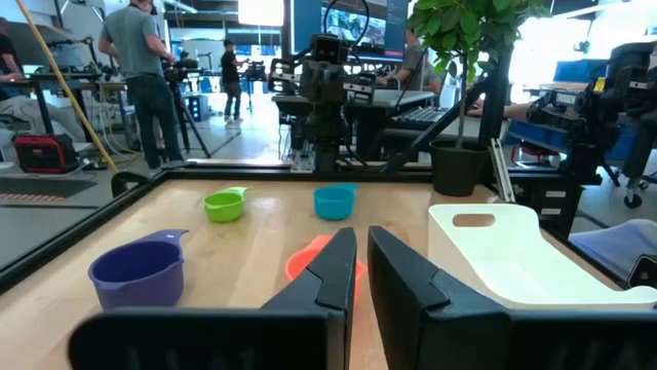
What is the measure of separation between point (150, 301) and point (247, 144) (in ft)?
13.071

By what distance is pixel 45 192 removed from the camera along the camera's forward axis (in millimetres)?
2904

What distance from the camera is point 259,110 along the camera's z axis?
5.558 meters

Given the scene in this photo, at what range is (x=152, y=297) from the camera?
31.7 cm

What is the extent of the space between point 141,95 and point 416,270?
10.448 feet

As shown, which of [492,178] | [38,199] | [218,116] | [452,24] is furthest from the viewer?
[218,116]

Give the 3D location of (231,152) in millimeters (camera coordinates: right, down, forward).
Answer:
(-1131, -403, 3766)

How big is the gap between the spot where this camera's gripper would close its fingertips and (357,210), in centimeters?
49.9

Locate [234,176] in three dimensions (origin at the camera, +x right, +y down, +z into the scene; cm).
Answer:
(-21.9, -2.7, 75.2)

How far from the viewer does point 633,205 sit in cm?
260.1

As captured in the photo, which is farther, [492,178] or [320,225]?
[492,178]

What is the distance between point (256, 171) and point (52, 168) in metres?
3.705

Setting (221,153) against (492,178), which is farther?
(221,153)

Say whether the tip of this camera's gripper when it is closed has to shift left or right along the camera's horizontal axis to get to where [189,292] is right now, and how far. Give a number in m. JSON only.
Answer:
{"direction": "left", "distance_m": 0.172}

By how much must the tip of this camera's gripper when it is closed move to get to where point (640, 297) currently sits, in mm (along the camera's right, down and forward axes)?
(239, 69, 156)

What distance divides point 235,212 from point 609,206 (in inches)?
123.12

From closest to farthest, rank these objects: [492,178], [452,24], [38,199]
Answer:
1. [452,24]
2. [492,178]
3. [38,199]

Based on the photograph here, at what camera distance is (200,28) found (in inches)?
178.69

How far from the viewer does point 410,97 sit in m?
1.266

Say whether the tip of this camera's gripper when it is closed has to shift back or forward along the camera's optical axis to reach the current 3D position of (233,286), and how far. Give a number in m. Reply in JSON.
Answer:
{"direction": "forward", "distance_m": 0.281}

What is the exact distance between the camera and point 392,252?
8.4 centimetres

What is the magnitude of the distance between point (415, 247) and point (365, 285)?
0.124 meters

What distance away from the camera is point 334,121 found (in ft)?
2.328

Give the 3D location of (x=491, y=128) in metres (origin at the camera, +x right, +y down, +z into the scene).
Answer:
(0.350, -0.129, 0.724)

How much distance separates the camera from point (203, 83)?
5.010m

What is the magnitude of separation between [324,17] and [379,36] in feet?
1.218

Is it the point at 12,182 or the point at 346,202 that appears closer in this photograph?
the point at 346,202
